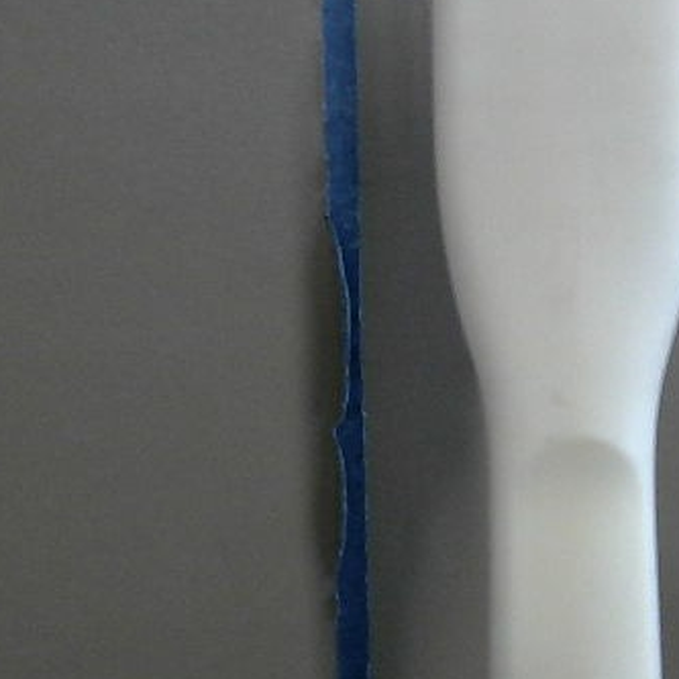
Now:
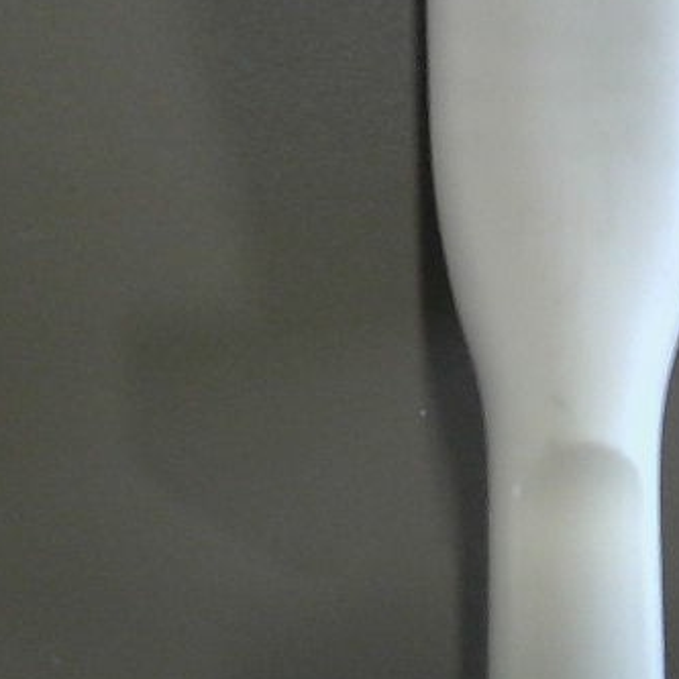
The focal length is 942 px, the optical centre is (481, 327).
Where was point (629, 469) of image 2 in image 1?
moved
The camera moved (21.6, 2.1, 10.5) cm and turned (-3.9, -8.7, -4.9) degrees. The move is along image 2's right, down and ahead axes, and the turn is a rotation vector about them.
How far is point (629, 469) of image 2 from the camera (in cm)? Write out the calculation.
In image 1: it moved, so can't triangulate
Estimated depth ≈ 15.2 cm
